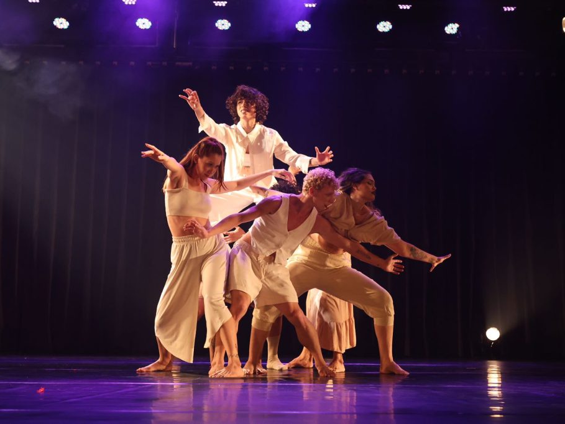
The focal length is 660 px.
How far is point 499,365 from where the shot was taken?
17.3ft

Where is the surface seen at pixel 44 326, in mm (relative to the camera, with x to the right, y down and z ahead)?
(-2389, 1145, 6632)

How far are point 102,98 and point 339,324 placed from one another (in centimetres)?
380

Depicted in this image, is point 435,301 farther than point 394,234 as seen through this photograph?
Yes

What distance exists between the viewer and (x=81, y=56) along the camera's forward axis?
6.53 metres

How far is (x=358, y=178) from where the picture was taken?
4113mm

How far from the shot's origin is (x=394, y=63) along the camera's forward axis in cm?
658

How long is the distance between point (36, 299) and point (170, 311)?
11.3ft

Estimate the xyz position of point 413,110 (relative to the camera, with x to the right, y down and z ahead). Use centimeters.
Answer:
(136, -105, 692)

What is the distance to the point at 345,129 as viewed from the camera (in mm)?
6899

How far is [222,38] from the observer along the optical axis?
6473 mm

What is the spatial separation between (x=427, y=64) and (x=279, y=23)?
59.6 inches

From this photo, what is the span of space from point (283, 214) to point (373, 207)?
2.99 feet

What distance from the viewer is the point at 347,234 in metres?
4.14

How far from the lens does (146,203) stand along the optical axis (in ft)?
22.4

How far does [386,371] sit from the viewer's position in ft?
13.2

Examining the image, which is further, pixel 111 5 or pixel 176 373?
pixel 111 5

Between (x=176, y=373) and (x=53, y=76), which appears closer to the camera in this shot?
(x=176, y=373)

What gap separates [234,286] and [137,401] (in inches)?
55.6

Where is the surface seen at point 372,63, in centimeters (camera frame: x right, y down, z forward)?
(90, -148, 662)

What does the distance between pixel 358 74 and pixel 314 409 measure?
510 cm
